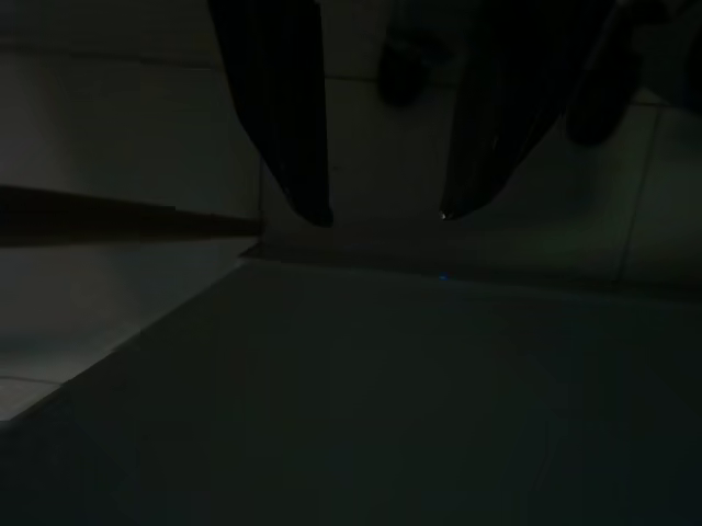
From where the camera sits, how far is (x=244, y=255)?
27.55 inches

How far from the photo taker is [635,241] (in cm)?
66.5

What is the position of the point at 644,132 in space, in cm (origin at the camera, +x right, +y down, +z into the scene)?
(42.4, -19.8, 61.9)

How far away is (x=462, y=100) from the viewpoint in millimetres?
91

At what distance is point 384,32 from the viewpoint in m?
0.62

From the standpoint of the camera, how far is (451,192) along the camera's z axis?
95 millimetres

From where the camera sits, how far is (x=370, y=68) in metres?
0.64

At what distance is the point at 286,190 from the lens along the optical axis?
8.8 centimetres

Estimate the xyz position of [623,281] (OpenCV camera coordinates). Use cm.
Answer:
(43.2, 1.9, 68.1)

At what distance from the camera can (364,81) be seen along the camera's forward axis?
64.3cm

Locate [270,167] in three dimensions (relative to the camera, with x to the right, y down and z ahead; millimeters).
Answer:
(-16, -20, 87)

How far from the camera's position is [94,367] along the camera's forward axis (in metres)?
0.31
